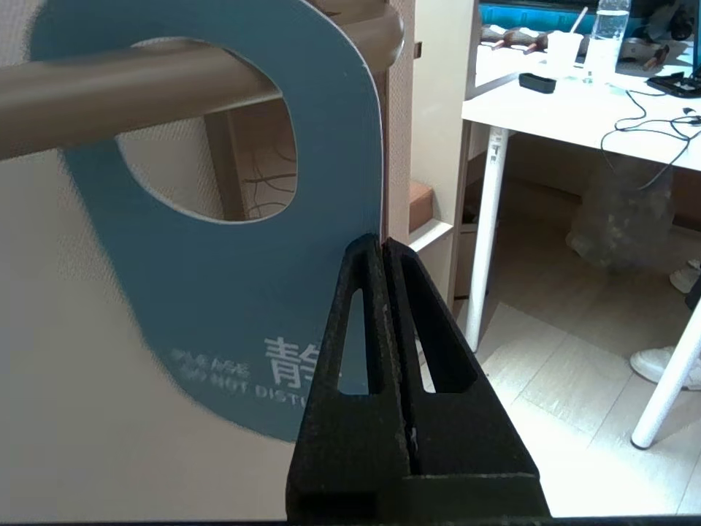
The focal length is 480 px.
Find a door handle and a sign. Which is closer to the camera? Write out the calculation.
Door handle: at (52, 94), depth ≈ 9.2 cm
Sign: at (220, 292), depth ≈ 16.9 cm
Depths: 9.2 < 16.9
Answer: door handle
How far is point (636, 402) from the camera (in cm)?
124.1
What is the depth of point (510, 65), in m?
1.13
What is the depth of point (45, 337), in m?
0.19
